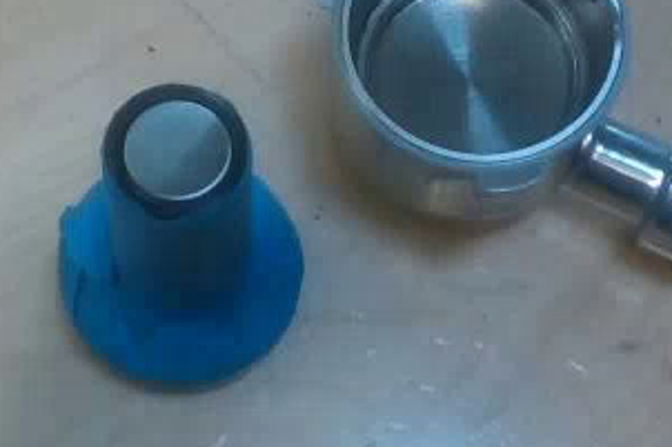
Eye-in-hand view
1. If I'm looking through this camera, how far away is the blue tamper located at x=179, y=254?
around 23.7 centimetres
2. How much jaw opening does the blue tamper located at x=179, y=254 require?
around 4.8 centimetres
